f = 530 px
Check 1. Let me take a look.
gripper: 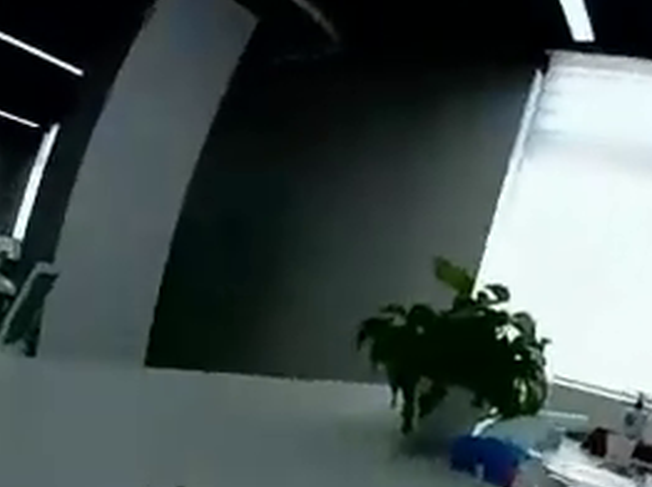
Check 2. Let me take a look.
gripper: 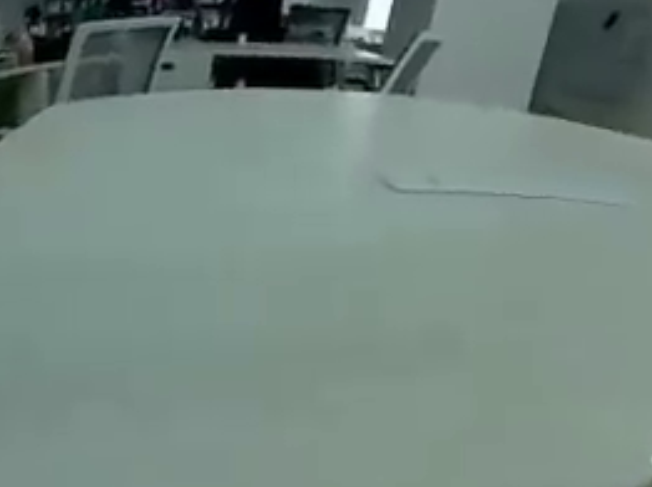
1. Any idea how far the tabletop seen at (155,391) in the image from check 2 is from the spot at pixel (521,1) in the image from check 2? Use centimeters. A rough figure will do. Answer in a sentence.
The vector from the tabletop seen at (155,391) in the image from check 2 to the spot at pixel (521,1) in the image from check 2 has a length of 306 cm.
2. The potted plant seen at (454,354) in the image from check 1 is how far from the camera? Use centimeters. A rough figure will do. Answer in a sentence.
The estimated depth of the potted plant seen at (454,354) in the image from check 1 from the camera is 93 cm.
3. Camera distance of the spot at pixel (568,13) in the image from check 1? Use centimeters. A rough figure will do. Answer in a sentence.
The spot at pixel (568,13) in the image from check 1 appears at a camera distance of 217 cm.
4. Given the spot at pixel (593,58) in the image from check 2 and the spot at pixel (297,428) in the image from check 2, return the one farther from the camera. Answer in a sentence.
Comparing the spot at pixel (593,58) in the image from check 2 with the spot at pixel (297,428) in the image from check 2, the object at greater depth is the spot at pixel (593,58) in the image from check 2.
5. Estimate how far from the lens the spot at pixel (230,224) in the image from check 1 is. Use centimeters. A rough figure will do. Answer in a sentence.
Along the camera's viewing axis, the spot at pixel (230,224) in the image from check 1 is 382 cm out.
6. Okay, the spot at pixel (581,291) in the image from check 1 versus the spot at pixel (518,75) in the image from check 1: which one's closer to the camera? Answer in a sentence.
Of the spot at pixel (581,291) in the image from check 1 and the spot at pixel (518,75) in the image from check 1, nearest the camera position is the spot at pixel (581,291) in the image from check 1.
